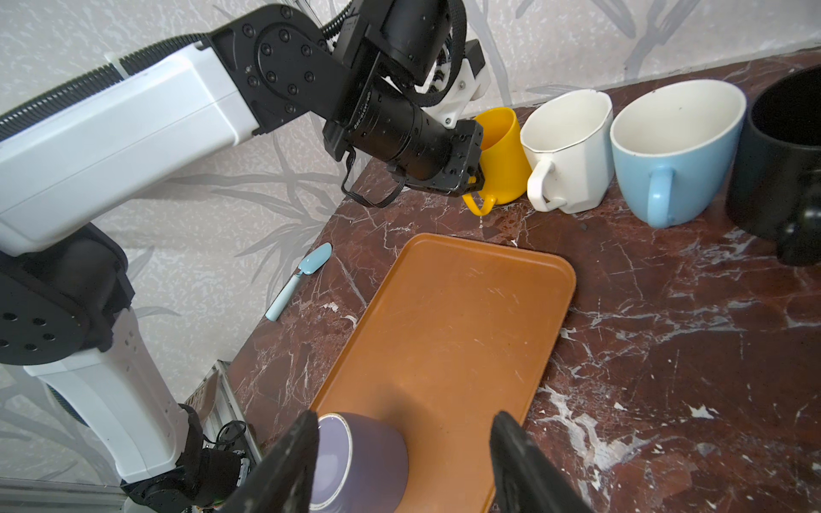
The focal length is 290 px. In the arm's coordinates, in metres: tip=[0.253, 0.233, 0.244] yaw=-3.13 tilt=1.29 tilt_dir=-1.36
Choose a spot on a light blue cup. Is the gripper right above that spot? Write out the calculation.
Light blue cup: at (674, 134)
Where the gripper would land: (556, 496)
Offset right in the image ≈ 0.209 m
Offset up in the image ≈ 0.239 m
Image right, in the arm's axes = (cos(yaw), sin(yaw)) = (cos(-3.13), sin(-3.13)) = (-1.000, -0.012)
Image up, in the arm's axes = (-sin(yaw), cos(yaw)) = (0.012, -1.000)
Move = offset right × image right + offset up × image up = 0.209 × (-1.000, -0.012) + 0.239 × (0.012, -1.000) = (-0.206, -0.242) m
New position = tip + move = (0.253, 0.233) + (-0.206, -0.242) = (0.047, -0.009) m
Distance to move = √((-0.206)² + (-0.242)²) = 0.318 m
Lined up (within 0.02 m)? 0.318 ≥ 0.02, so no
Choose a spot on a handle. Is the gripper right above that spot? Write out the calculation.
Handle: at (660, 219)
Where the gripper would land: (556, 496)
Offset right in the image ≈ 0.153 m
Offset up in the image ≈ 0.153 m
Image right, in the arm's axes = (cos(yaw), sin(yaw)) = (cos(-3.13), sin(-3.13)) = (-1.000, -0.012)
Image up, in the arm's axes = (-sin(yaw), cos(yaw)) = (0.012, -1.000)
Move = offset right × image right + offset up × image up = 0.153 × (-1.000, -0.012) + 0.153 × (0.012, -1.000) = (-0.151, -0.155) m
New position = tip + move = (0.253, 0.233) + (-0.151, -0.155) = (0.102, 0.078) m
Distance to move = √((-0.151)² + (-0.155)²) = 0.216 m
Lined up (within 0.02 m)? 0.216 ≥ 0.02, so no
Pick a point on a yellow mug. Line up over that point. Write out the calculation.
Yellow mug: at (503, 161)
Where the gripper would land: (556, 496)
Offset right in the image ≈ 0.065 m (measured in the arm's xy plane; from this camera angle, the point appears left of the landing spot)
Offset up in the image ≈ 0.300 m
Image right, in the arm's axes = (cos(yaw), sin(yaw)) = (cos(-3.13), sin(-3.13)) = (-1.000, -0.012)
Image up, in the arm's axes = (-sin(yaw), cos(yaw)) = (0.012, -1.000)
Move = offset right × image right + offset up × image up = 0.065 × (-1.000, -0.012) + 0.300 × (0.012, -1.000) = (-0.061, -0.301) m
New position = tip + move = (0.253, 0.233) + (-0.061, -0.301) = (0.192, -0.068) m
Distance to move = √((-0.061)² + (-0.301)²) = 0.307 m
Lined up to begin with (within 0.02 m)? 0.307 ≥ 0.02, so no
